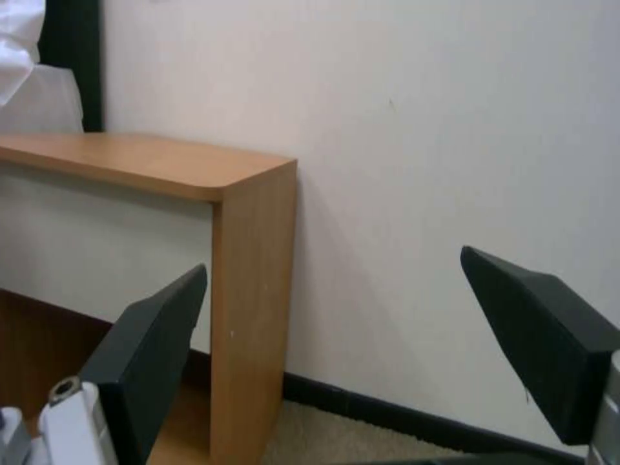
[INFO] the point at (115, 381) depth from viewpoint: 73mm.
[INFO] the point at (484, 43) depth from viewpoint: 551mm.
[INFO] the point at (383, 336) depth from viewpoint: 693mm.
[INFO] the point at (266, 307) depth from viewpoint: 549mm.
